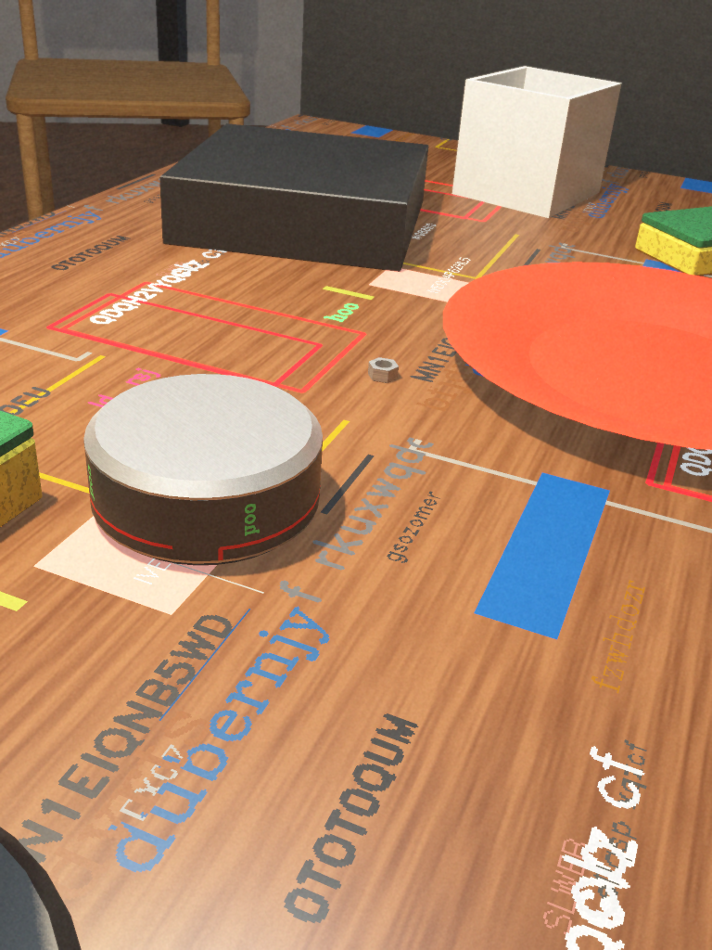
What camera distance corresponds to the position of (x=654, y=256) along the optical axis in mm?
629

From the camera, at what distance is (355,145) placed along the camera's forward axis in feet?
2.185

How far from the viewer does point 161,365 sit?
0.451 m

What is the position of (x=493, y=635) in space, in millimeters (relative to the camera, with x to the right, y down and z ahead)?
(45, 52, 305)

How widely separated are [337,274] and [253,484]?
0.944 ft

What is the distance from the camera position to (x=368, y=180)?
592 mm

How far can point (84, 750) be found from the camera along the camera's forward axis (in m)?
0.255

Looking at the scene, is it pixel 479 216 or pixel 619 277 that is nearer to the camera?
pixel 619 277

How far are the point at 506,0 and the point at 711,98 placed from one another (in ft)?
0.657

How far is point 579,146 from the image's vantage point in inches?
27.34

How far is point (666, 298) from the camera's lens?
538 mm

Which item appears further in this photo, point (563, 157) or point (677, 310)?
point (563, 157)

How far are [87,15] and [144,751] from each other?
353.7cm

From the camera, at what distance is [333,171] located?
60.4 cm

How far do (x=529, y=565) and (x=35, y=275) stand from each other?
1.141 feet

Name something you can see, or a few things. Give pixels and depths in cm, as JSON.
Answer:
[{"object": "can", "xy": [203, 468], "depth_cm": 31.3}, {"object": "bin", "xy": [534, 139], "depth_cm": 67.6}]

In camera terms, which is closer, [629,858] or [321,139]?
[629,858]

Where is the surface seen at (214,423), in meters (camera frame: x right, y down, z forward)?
(-0.051, -0.019, 0.339)
